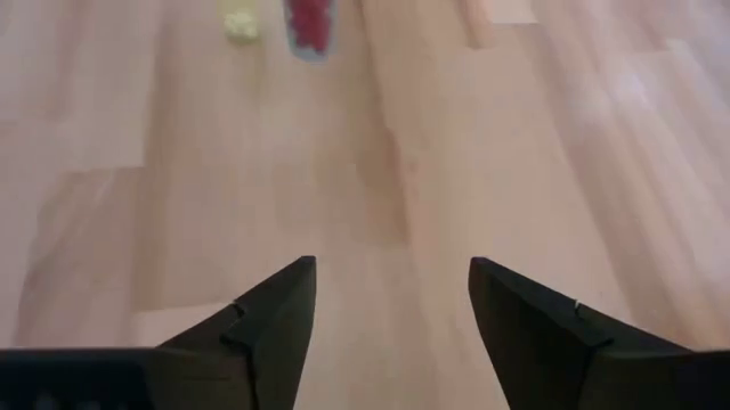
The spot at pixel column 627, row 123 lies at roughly 0.250 m from the camera.
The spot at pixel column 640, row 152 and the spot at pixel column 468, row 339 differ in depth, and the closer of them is the spot at pixel column 468, row 339.
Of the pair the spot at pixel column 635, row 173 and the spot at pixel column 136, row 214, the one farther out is the spot at pixel column 635, row 173.
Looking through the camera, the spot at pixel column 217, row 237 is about 0.191 m away.
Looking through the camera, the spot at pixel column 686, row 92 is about 0.267 m away.
